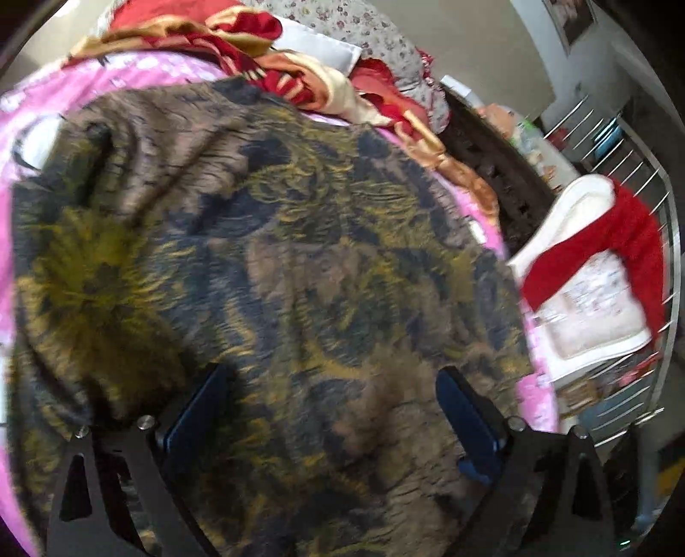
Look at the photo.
What depth does the camera see point (340, 98) at? No need to be exact. Tell me briefly.
Answer:
Looking through the camera, point (340, 98) is about 23cm away.
So how far is point (238, 175) from point (201, 453)? No need to be exact. Tell me briefly.
Answer:
In the real scene, point (238, 175) and point (201, 453) are separated by 14cm, point to point.
How far is point (339, 381) located from point (340, 98)? No need to be exact. Tell me briefly.
Answer:
The vector from point (339, 381) to point (340, 98) has a length of 28cm.
what's the real distance point (320, 463) to point (145, 243)
No need to be exact. Tell me briefly.
Answer:
A string stretched from point (320, 463) to point (145, 243) would measure 13cm.
